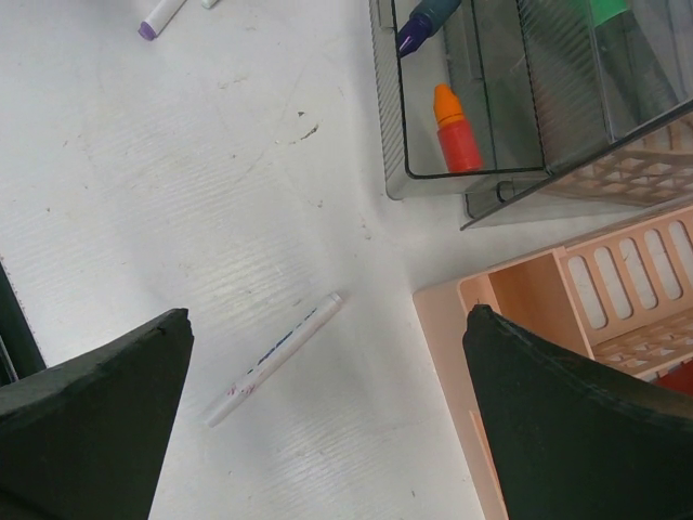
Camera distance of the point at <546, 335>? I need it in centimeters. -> 29.8
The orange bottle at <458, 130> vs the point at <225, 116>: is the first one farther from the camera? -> nope
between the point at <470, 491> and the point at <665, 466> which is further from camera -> point at <470, 491>
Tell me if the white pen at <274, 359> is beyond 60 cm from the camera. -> nope
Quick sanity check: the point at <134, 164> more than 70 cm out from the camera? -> nope
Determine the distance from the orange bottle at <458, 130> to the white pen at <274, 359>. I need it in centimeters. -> 19.1
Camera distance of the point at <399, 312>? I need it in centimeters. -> 34.3
